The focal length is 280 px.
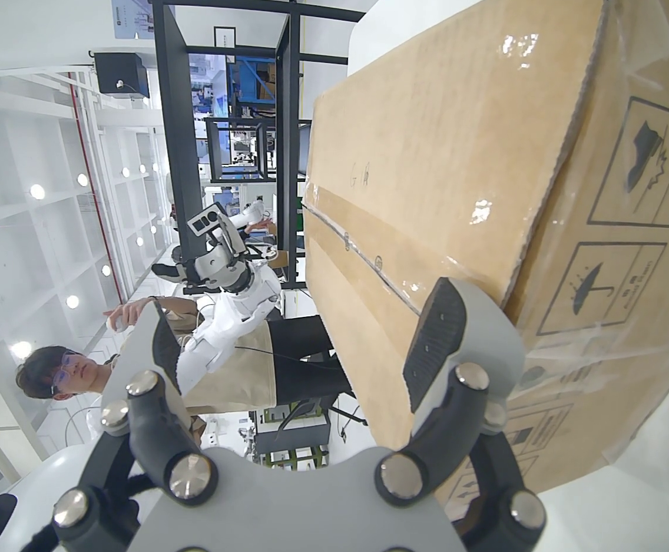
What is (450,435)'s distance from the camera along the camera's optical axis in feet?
0.215

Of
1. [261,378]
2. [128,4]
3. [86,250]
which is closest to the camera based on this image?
[261,378]

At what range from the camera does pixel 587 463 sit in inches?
7.17

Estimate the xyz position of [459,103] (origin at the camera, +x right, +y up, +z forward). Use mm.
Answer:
(50, 68, 112)

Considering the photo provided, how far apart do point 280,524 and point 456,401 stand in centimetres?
4.6

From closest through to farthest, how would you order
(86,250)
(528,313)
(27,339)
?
(528,313)
(27,339)
(86,250)

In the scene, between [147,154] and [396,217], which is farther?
[147,154]

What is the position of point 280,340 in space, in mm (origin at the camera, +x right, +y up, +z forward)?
(-205, -248, 1044)

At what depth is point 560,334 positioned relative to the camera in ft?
0.358

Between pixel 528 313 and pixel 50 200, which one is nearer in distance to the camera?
pixel 528 313

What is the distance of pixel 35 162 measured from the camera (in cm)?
326.7

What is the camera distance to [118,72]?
2.592 m

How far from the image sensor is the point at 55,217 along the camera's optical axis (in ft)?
11.723

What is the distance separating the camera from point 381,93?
170mm

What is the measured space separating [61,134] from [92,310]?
2.719 m

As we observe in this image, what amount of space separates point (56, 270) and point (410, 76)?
5.276 m

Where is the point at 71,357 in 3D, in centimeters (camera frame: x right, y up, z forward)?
(-93.2, -29.4, 91.4)

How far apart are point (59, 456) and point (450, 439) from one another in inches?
23.13

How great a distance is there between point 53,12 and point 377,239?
425.4cm

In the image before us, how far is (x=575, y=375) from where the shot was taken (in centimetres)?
12.6

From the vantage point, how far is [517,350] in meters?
0.083

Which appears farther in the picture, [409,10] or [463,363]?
[409,10]

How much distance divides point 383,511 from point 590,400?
149 millimetres
